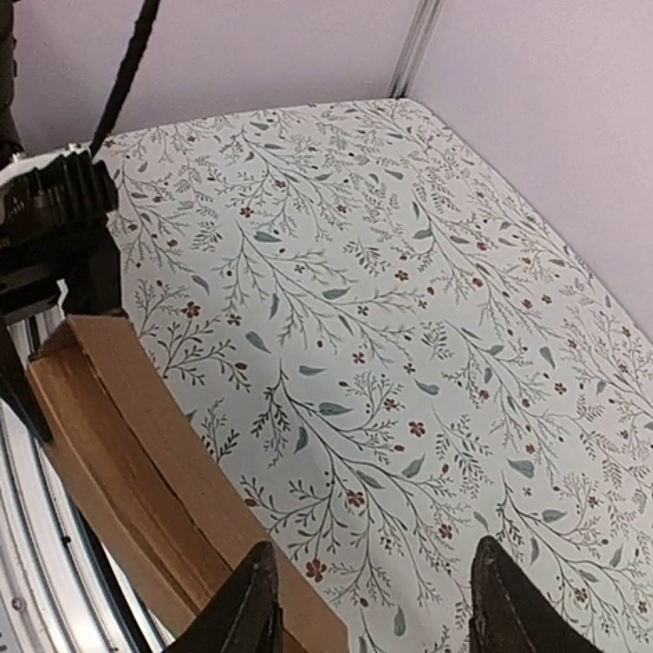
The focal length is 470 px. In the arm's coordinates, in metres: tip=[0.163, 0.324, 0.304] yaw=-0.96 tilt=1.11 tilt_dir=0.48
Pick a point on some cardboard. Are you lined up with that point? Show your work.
Cardboard: at (131, 459)
Spot straight below the gripper: (304, 597)
Error right in the image: about -0.076 m
Error up in the image: about 0.041 m
Image right, in the arm's axes = (cos(yaw), sin(yaw)) = (cos(-0.96), sin(-0.96)) = (0.574, -0.819)
Image up, in the arm's axes = (-sin(yaw), cos(yaw)) = (0.819, 0.574)
Move = error right * image right + error up * image up = -0.076 * (0.574, -0.819) + 0.041 * (0.819, 0.574) = (-0.010, 0.086) m
New position = tip + move = (0.163, 0.324) + (-0.010, 0.086) = (0.153, 0.410) m
Distance to move = sqrt((-0.010)^2 + 0.086^2) = 0.087 m
Lined up (within 0.02 m)? 0.087 >= 0.02, so no
